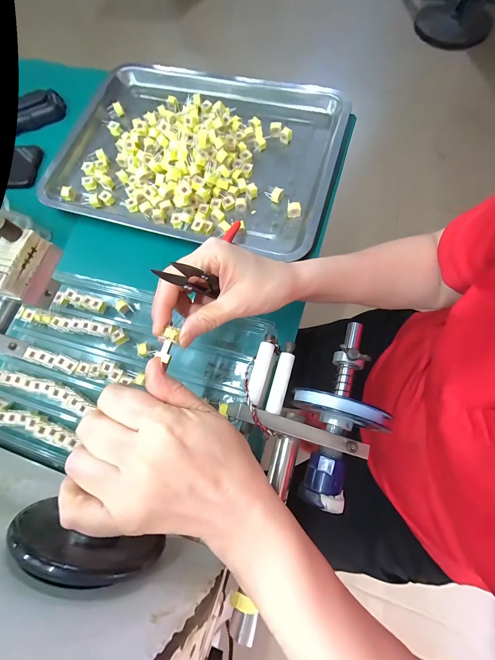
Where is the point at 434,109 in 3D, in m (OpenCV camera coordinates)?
(0.788, -0.928, 1.121)

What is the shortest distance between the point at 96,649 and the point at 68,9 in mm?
2063

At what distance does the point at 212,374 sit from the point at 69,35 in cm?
195.7

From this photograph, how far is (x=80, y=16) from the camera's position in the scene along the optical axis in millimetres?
1228

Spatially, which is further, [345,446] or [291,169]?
[291,169]

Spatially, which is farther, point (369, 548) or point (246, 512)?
point (369, 548)

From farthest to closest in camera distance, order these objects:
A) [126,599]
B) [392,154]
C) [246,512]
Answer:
[392,154] → [246,512] → [126,599]

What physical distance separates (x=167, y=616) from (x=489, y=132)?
6.062 ft

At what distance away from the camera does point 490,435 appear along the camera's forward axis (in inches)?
8.45

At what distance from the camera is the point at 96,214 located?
1.178ft

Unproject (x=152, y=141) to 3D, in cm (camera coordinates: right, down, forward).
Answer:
(-13.4, -26.6, 37.6)

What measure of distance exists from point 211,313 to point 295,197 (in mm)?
246

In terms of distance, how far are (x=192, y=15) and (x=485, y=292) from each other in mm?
1708

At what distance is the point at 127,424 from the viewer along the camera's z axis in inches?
6.13

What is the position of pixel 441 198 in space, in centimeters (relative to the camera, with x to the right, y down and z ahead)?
(112.6, -76.3, 155.0)

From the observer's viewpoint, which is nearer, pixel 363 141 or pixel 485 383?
pixel 485 383

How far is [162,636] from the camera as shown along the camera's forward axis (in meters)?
0.121

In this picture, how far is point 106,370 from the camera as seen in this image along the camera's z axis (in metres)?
0.293

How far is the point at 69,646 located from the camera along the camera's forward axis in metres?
0.104

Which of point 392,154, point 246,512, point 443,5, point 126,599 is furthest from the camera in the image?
point 392,154

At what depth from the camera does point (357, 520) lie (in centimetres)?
40.1

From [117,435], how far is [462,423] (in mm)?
280

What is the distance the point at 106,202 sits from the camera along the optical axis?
374mm
